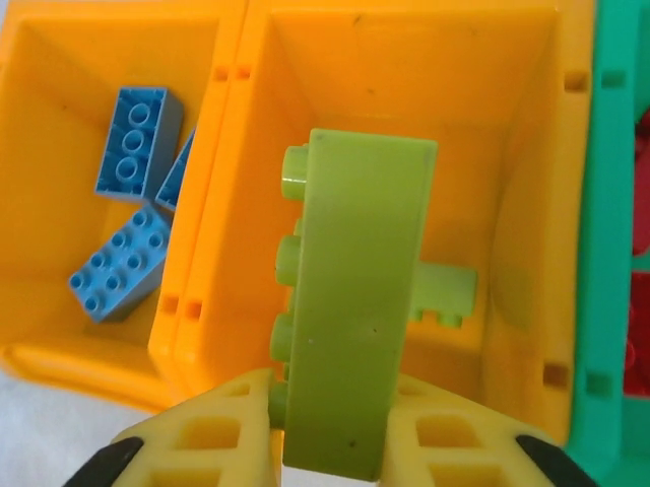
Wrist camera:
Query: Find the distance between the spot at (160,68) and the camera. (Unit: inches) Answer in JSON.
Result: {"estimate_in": 7.9}
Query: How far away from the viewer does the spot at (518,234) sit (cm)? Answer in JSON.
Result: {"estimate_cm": 15.0}
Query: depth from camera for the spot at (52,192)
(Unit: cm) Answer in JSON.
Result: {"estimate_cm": 20.3}
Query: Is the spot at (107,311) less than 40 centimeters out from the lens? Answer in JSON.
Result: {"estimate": true}
